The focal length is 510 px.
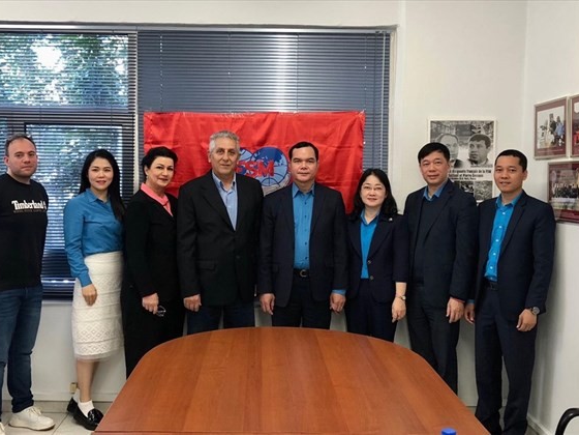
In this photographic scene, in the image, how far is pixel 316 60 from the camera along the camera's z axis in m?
3.38

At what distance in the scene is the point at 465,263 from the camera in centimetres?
289

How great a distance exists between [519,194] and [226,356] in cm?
185

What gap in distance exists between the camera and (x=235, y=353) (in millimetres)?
2091

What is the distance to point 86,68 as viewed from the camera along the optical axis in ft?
10.9

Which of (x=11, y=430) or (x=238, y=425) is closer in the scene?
(x=238, y=425)

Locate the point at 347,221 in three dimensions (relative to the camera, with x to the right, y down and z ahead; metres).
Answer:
(0.35, 0.02, 3.09)

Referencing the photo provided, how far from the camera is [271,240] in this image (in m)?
2.99

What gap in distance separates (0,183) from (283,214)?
5.17ft

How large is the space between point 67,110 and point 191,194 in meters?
1.12

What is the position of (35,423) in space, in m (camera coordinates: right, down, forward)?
(-1.51, 1.22, 3.00)

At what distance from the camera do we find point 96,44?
3.32m

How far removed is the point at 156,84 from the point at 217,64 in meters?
0.42

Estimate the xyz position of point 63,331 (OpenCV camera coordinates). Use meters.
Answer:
(-1.49, 0.75, 3.34)

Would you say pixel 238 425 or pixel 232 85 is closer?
pixel 238 425

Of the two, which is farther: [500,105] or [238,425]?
[500,105]

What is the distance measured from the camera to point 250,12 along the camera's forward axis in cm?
330

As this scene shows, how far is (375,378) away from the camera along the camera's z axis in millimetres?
1835

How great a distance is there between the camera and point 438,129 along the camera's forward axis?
327 cm

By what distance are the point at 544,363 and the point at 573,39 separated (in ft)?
5.93

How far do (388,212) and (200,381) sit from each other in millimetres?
1631
